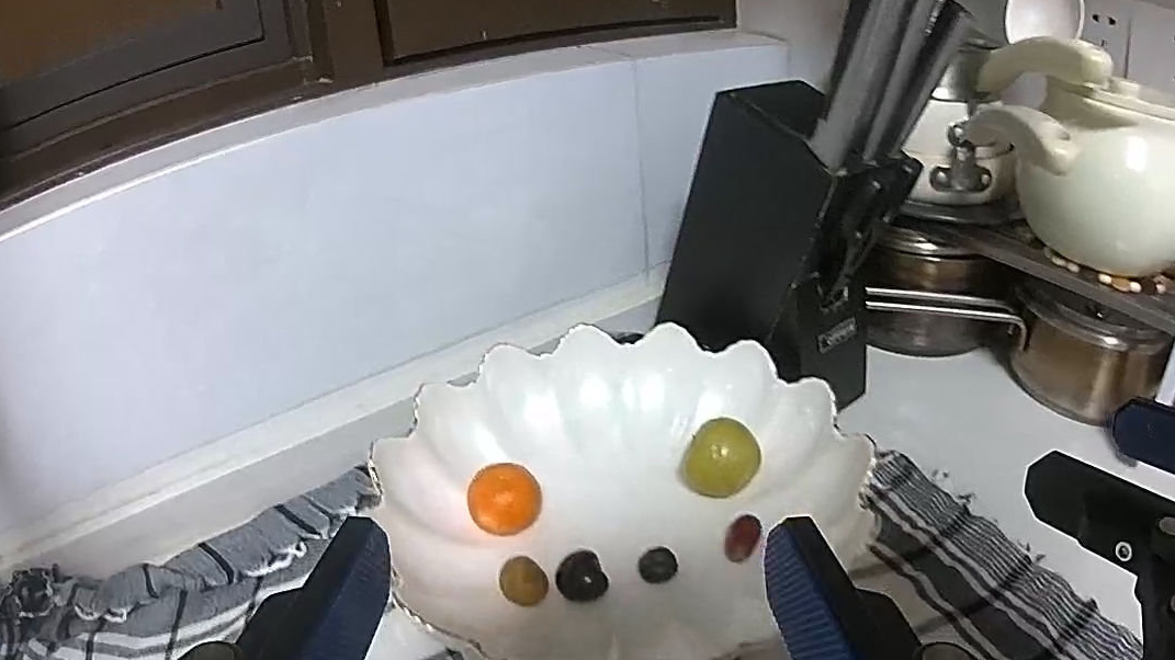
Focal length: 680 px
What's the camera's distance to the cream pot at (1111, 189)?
About 0.328 meters
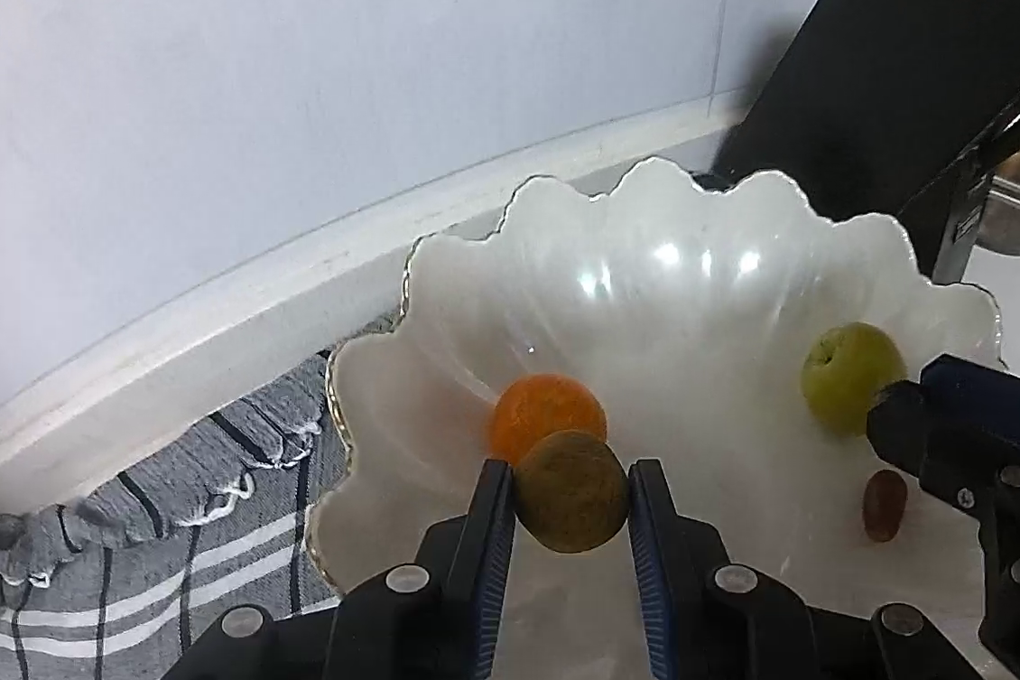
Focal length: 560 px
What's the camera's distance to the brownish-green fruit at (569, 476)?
About 0.109 meters
